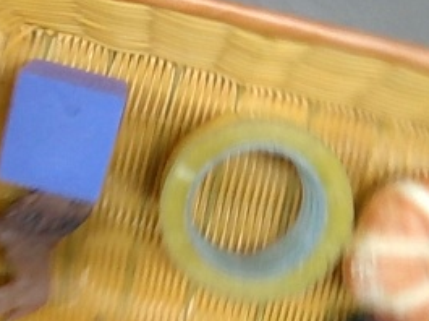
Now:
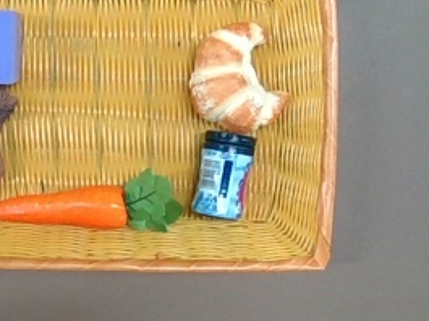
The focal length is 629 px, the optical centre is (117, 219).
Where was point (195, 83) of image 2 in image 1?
[359, 257]
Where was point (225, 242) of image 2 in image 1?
out of view
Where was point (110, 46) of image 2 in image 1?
[244, 156]
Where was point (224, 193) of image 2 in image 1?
out of view
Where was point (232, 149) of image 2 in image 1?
out of view
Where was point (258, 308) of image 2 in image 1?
out of view
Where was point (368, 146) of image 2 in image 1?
out of view
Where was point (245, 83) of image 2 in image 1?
out of view
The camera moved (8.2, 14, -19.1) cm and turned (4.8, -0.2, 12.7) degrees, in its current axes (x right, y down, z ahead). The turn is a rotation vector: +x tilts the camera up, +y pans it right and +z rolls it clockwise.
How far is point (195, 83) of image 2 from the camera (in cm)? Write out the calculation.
Match in image 1: (359, 257)
Lens distortion: small
With the camera's turn undone = (359, 257) rotated by (-4.8, 0.2, -12.7) degrees = (371, 255)
Disparity in x = 371 - 195 = 176 px
Pixels from centre = 371 - 117 = 254 px
Depth = (focal length * move right - pixels from centre * move ahead) / disparity = (629 * 8.2 - 254 * (-19.1)) / 176 = (5157.8 - (-4851.4)) / 176 = 10009.2 / 176 = 56.9 cm
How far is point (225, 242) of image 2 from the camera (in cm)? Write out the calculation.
Match in image 1: out of view, so can't triangulate
Depth by eye ≈ 59.1 cm
